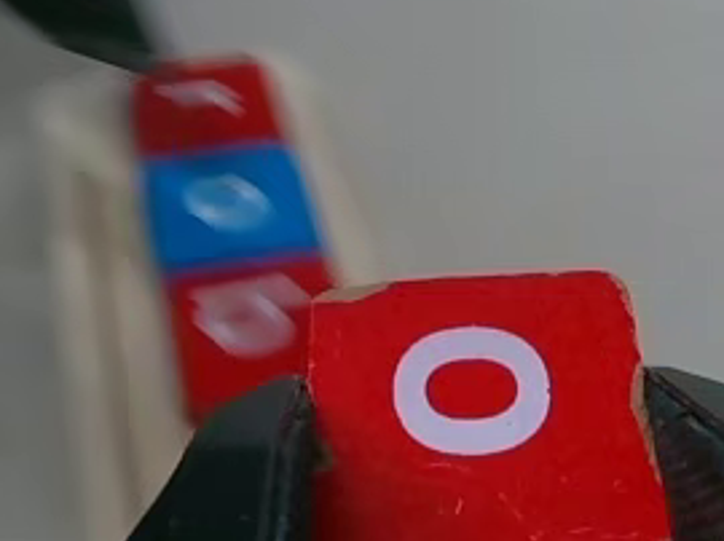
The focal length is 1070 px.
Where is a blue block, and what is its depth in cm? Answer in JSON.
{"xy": [234, 204], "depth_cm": 21.2}
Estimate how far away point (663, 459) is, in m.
0.091
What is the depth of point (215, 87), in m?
0.235
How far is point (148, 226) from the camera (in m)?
0.209
